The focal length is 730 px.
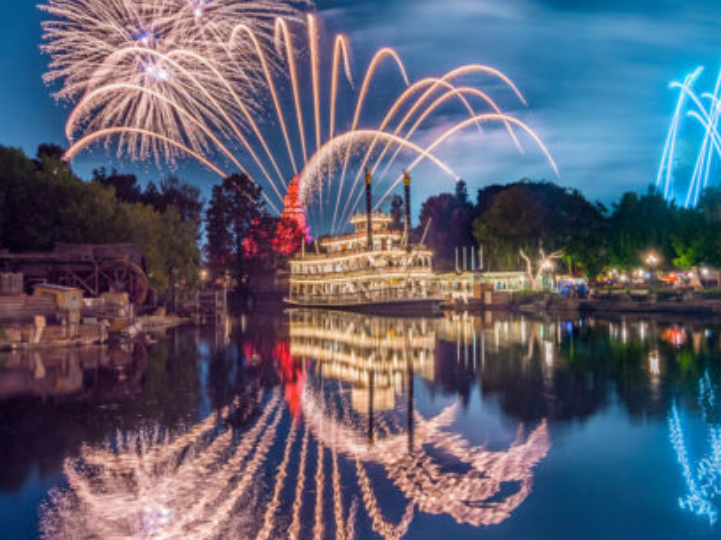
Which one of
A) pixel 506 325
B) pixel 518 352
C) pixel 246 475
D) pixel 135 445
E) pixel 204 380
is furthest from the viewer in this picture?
pixel 506 325

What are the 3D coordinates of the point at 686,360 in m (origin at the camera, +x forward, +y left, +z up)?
(25.37, -11.70, -3.28)

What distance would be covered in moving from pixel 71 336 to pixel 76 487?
2645 cm

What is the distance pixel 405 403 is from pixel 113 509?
920 cm

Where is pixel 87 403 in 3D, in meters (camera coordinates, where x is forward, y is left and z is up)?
(18.89, 6.74, -3.31)

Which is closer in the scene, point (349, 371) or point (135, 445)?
point (135, 445)

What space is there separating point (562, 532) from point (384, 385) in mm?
12812

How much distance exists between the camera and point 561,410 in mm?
16562

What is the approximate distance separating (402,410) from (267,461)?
5.39 metres

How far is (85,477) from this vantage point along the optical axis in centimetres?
1191

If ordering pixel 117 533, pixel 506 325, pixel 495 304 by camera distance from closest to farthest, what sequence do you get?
1. pixel 117 533
2. pixel 506 325
3. pixel 495 304

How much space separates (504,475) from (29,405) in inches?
500

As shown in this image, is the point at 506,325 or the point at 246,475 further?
the point at 506,325

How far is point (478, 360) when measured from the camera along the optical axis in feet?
90.7

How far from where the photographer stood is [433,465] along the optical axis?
12015mm

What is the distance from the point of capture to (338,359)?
29105mm

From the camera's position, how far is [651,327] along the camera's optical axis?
44.2 m

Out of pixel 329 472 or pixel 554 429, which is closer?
pixel 329 472

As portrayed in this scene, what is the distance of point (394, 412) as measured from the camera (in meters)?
17.0

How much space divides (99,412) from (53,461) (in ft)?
15.4

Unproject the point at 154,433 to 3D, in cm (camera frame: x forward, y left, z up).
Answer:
(1518, 411, -328)

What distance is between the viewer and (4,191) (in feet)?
168

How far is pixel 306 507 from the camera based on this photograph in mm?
9880
